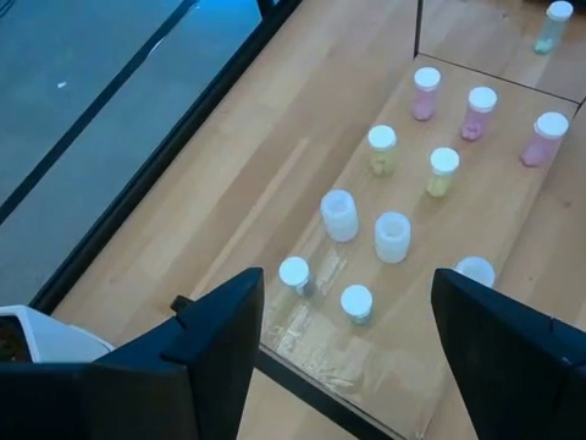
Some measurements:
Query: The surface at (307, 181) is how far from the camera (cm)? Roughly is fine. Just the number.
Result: 51
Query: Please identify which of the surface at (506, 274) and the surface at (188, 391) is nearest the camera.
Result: surface at (188, 391)
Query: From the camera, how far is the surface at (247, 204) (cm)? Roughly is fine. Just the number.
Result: 51
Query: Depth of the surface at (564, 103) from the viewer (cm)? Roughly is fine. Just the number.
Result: 43
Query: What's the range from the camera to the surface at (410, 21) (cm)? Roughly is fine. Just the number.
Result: 59
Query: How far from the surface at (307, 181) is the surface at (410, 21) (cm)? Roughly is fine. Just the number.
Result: 31
